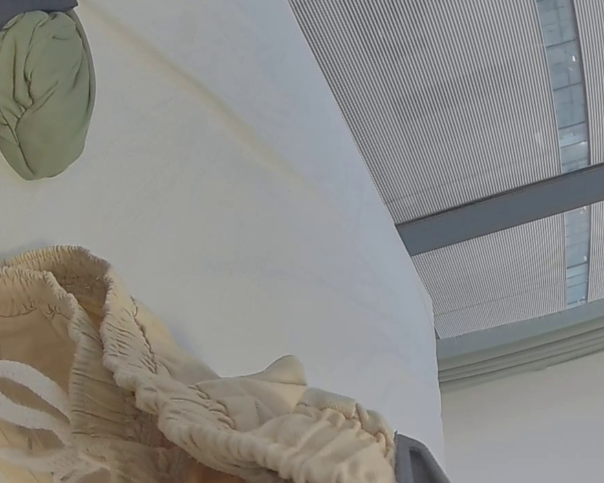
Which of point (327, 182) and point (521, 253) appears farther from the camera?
point (521, 253)

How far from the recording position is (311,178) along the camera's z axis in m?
0.720

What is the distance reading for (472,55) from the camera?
41.29 inches

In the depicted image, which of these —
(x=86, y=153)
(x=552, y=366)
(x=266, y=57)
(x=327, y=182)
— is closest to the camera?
(x=86, y=153)

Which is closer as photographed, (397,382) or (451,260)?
(397,382)

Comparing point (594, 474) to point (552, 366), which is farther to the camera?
point (552, 366)

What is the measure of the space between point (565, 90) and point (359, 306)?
1127mm

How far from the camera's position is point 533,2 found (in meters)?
0.876

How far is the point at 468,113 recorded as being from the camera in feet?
3.887

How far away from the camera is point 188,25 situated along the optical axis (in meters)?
0.456

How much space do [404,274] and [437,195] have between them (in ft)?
1.394

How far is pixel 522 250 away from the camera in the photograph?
1417mm

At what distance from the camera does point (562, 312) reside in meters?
1.527

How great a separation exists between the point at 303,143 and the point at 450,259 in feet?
3.488

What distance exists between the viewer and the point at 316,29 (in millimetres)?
1095

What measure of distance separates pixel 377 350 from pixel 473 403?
154.6cm

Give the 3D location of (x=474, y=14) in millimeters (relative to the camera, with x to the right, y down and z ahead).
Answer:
(525, -752, 957)

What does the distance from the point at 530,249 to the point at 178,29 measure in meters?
1.580

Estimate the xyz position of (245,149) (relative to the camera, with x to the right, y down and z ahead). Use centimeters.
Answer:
(-8.4, -13.4, 52.3)

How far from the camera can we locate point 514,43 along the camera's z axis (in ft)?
3.223

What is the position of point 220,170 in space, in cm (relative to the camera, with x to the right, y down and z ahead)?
(-10.4, -9.0, 45.4)

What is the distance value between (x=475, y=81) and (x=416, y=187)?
0.497 m

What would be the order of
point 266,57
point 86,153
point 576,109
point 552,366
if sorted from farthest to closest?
point 552,366 → point 576,109 → point 266,57 → point 86,153
